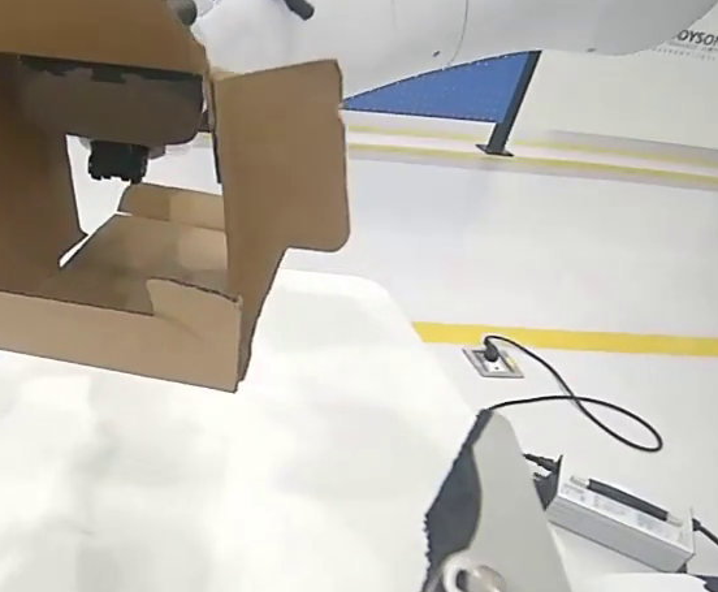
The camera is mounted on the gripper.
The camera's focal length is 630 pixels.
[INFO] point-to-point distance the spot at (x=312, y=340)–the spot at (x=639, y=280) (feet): 7.3
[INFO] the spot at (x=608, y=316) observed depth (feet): 7.4
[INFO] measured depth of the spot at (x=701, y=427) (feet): 6.0
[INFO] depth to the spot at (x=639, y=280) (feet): 8.4
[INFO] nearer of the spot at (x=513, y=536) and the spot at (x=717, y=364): spot at (x=513, y=536)
